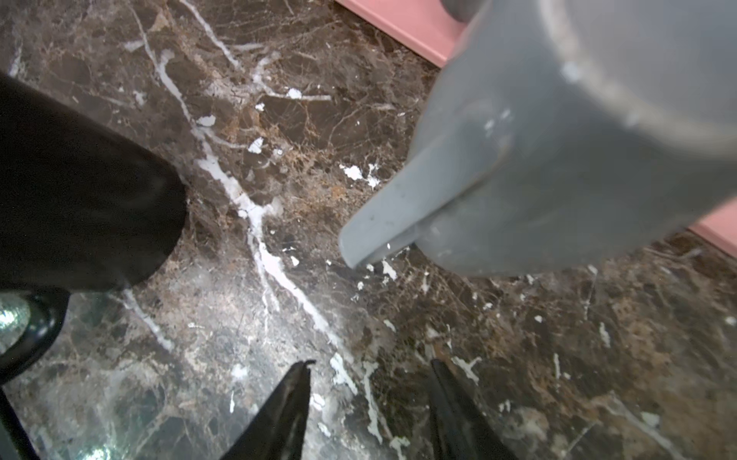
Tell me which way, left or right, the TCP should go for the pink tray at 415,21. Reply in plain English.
Right, I think.

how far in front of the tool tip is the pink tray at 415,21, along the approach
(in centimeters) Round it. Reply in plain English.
14 cm ahead.

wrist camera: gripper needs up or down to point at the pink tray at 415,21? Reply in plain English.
Head up to aim at the pink tray at 415,21.

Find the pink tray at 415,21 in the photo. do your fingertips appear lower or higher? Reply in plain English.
In the photo, the fingertips appear lower than the pink tray at 415,21.

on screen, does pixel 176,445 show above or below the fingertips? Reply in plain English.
In the frame, pixel 176,445 is below the fingertips.

